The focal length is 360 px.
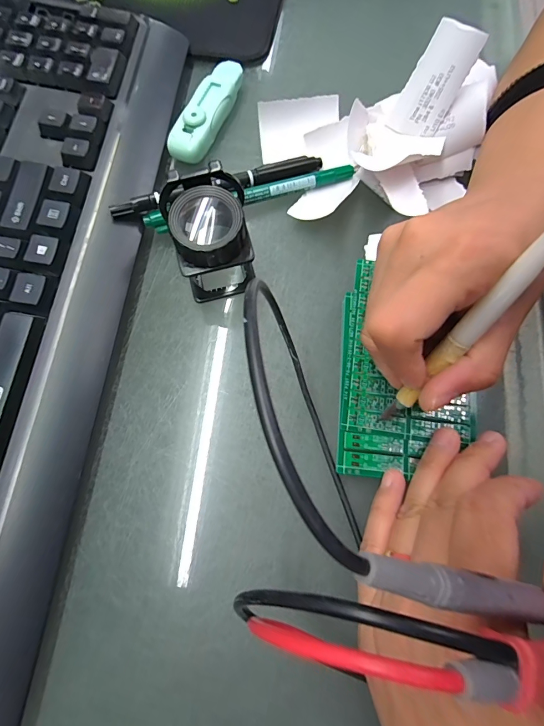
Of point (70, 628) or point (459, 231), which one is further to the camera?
point (70, 628)

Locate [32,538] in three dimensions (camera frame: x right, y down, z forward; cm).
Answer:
(-11.8, 8.6, 17.8)

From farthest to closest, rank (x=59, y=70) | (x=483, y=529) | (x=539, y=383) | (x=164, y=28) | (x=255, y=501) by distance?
(x=164, y=28)
(x=59, y=70)
(x=539, y=383)
(x=255, y=501)
(x=483, y=529)

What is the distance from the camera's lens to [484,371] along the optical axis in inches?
6.10

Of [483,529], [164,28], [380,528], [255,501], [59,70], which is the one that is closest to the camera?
[483,529]

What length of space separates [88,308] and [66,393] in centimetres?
4.9

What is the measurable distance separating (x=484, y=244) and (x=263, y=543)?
167 millimetres

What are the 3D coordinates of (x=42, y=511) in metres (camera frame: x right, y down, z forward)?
(-0.114, 0.074, 0.181)

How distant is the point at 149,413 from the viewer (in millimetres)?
207

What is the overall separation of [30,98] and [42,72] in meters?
0.018

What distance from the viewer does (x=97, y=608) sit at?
179 mm

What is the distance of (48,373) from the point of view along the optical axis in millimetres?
190

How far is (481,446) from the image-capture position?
0.172 metres

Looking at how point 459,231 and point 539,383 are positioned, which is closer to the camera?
point 459,231

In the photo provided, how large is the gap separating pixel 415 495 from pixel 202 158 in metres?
0.249

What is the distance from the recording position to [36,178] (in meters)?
0.213

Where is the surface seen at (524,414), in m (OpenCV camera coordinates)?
(0.144, 0.029, 0.210)

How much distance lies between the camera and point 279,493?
0.635ft

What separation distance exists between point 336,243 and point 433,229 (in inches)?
3.83

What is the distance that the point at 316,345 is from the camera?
217 mm

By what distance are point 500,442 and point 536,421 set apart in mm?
56

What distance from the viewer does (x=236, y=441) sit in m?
0.202
